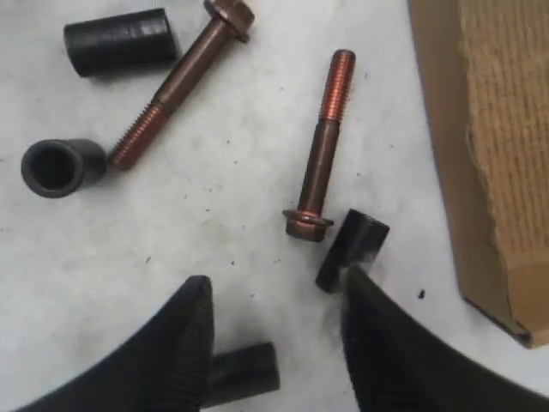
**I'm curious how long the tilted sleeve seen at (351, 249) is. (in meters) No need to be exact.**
I'd guess 0.04 meters.

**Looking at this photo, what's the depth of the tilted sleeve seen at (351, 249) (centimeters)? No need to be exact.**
Depth: 17 centimeters.

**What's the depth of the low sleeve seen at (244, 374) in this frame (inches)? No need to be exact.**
About 7 inches.

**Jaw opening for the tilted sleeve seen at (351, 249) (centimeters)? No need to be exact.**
Around 2 centimeters across.

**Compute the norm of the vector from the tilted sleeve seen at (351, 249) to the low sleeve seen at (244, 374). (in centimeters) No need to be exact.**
7 centimeters or so.

